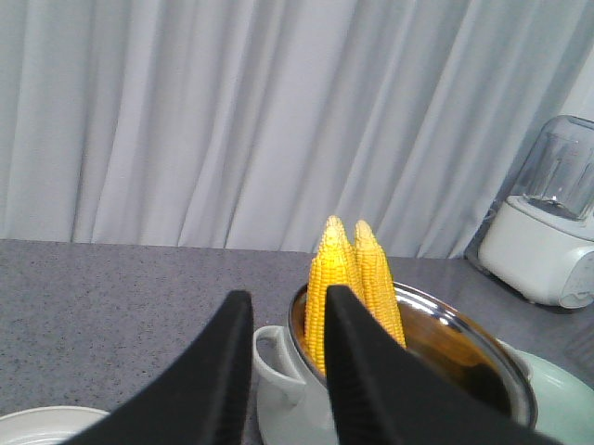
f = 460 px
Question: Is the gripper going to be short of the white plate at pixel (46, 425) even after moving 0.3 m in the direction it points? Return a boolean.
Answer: False

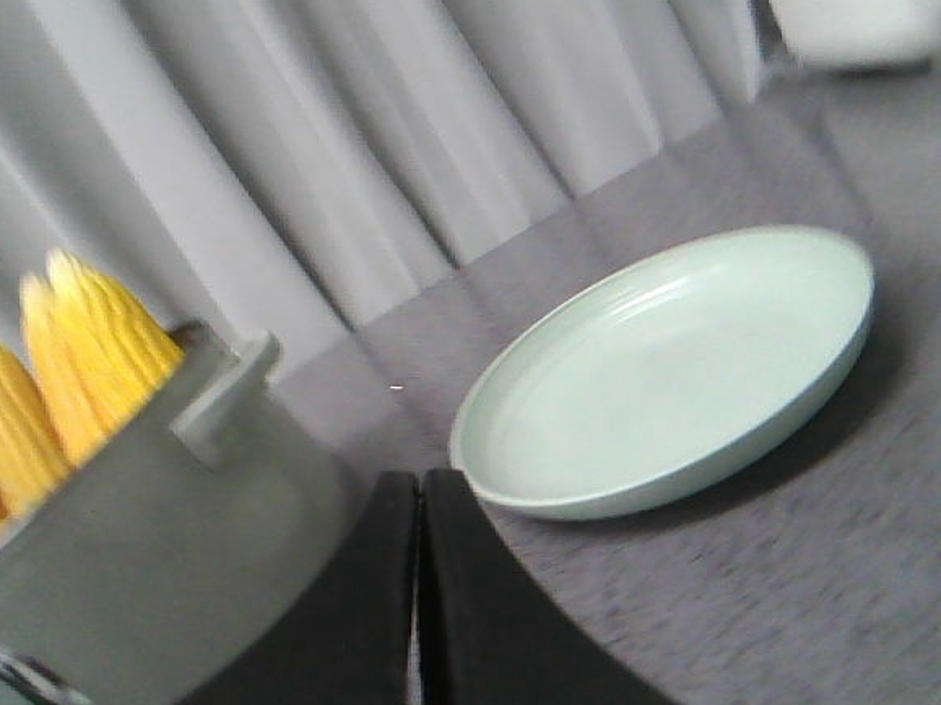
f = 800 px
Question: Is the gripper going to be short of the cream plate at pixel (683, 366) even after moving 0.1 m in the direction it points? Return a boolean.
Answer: True

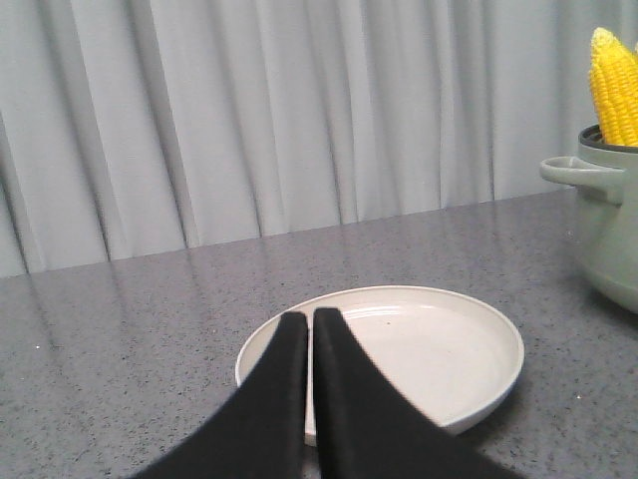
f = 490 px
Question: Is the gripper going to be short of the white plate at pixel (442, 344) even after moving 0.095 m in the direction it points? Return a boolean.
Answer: True

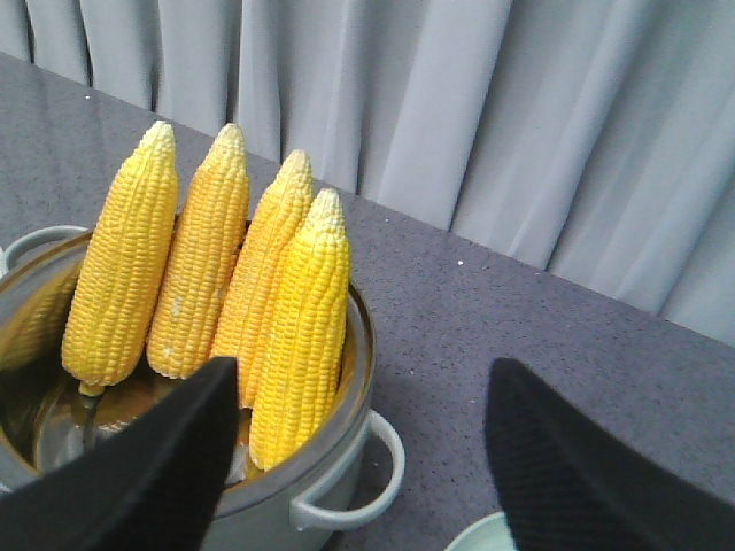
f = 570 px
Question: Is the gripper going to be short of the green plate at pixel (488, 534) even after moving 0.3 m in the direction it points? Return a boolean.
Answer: False

